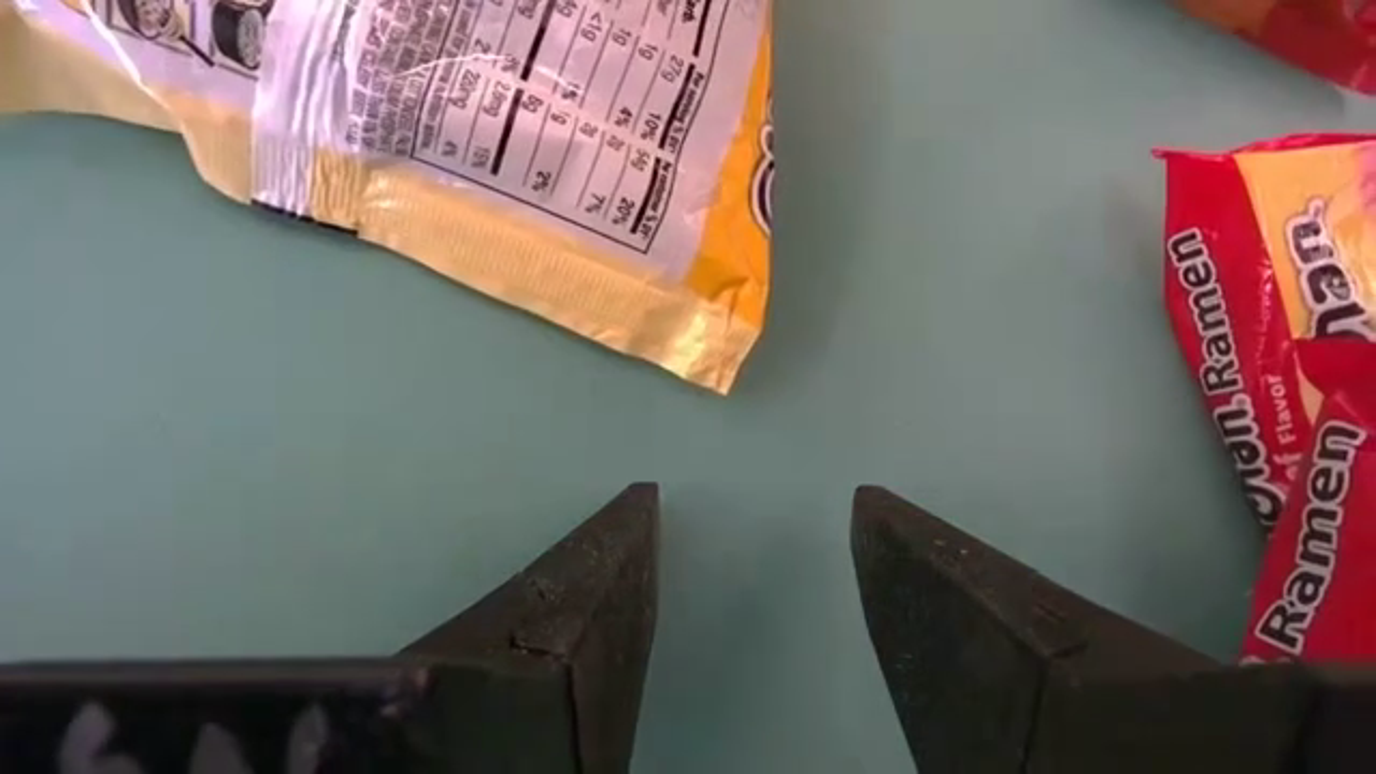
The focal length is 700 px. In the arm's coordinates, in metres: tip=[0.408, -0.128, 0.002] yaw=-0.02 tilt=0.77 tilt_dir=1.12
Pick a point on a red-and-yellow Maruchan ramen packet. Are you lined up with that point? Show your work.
Red-and-yellow Maruchan ramen packet: pixel (1269, 203)
Spot straight below the gripper: (742, 521)
Offset right in the image ≈ 0.109 m
Offset up in the image ≈ 0.067 m
Image right, in the arm's axes = (cos(yaw), sin(yaw)) = (cos(-0.02), sin(-0.02)) = (1.000, -0.020)
Image up, in the arm's axes = (-sin(yaw), cos(yaw)) = (0.020, 1.000)
Move = offset right × image right + offset up × image up = 0.109 × (1.000, -0.020) + 0.067 × (0.020, 1.000) = (0.110, 0.065) m
New position = tip + move = (0.408, -0.128) + (0.110, 0.065) = (0.518, -0.063) m
Length of the move = √(0.110² + 0.065²) = 0.128 m
Lined up (within 0.02 m)? 0.128 ≥ 0.02, so no
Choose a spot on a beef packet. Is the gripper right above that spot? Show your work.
Beef packet: pixel (1336, 46)
Spot straight below the gripper: (742, 521)
Offset right in the image ≈ 0.201 m
Offset up in the image ≈ 0.157 m
Image right, in the arm's axes = (cos(yaw), sin(yaw)) = (cos(-0.02), sin(-0.02)) = (1.000, -0.020)
Image up, in the arm's axes = (-sin(yaw), cos(yaw)) = (0.020, 1.000)
Move = offset right × image right + offset up × image up = 0.201 × (1.000, -0.020) + 0.157 × (0.020, 1.000) = (0.204, 0.153) m
New position = tip + move = (0.408, -0.128) + (0.204, 0.153) = (0.612, 0.025) m
Length of the move = √(0.204² + 0.153²) = 0.255 m
Lined up (within 0.02 m)? 0.255 ≥ 0.02, so no
